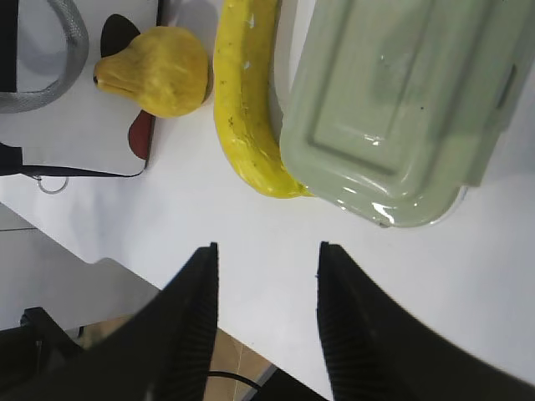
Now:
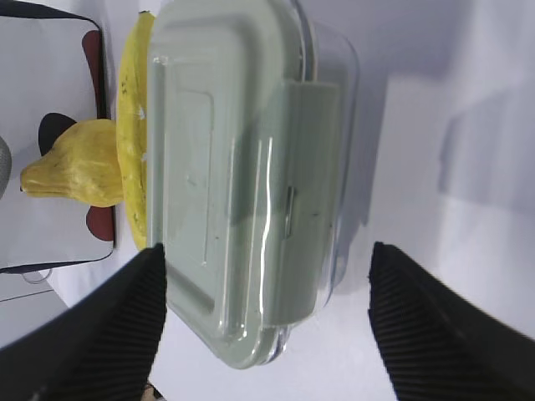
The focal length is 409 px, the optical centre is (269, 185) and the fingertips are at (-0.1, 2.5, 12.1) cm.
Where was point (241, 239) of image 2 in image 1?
[453, 108]
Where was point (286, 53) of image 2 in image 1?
out of view
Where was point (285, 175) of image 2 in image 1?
[514, 54]
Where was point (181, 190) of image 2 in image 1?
[366, 73]
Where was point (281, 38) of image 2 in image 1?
out of view
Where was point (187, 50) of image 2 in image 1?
out of view
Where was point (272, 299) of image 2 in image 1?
[470, 161]
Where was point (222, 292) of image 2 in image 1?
[414, 157]
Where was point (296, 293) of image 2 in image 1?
[481, 161]
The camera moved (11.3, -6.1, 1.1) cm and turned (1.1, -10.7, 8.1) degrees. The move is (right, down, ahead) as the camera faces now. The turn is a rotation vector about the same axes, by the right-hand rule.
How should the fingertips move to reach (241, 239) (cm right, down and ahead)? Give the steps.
Match in image 1: (453, 108)
Lens distortion: small
Corrected for the turn = (453, 108) rotated by (-1.1, 10.7, -8.1) degrees = (539, 75)
Parallax in x = 539 - 241 = 298 px
Pixels from centre = 539 - 269 = 270 px
Depth = (focal length · move right - pixels from centre · move ahead) / parallax = (409 · 11.3 - 270 · 1.1) / 298 = (4621.7 - 297) / 298 = 4324.7 / 298 = 14.5 cm
Right of the camera = (x - centre x) · depth / focal length = (241 - 269) · 14.5 / 409 = -1.0 cm
Down from the camera = (y - centre y) · depth / focal length = (239 - 185) · 14.5 / 409 = 1.9 cm
From the fingertips = (right, down, depth) - fingertips = (-1.0, 1.9, 14.5) - (-0.1, 2.5, 12.1) = (-0.9, -0.6, 2.4) cm
Between the fingers? no
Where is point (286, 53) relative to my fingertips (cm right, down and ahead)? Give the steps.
Match in image 1: out of view, so can't triangulate
Estimated depth ≈ 12.7 cm
Right of the camera = (x - centre x) · depth / focal length = (286 - 269) · 12.7 / 409 = 0.5 cm
Down from the camera = (y - centre y) · depth / focal length = (53 - 185) · 12.7 / 409 = -4.1 cm
From the fingertips = (right, down, depth) - fingertips = (0.5, -4.1, 12.7) - (-0.1, 2.5, 12.1) = (0.6, -6.6, 0.6) cm
Between the fingers? no
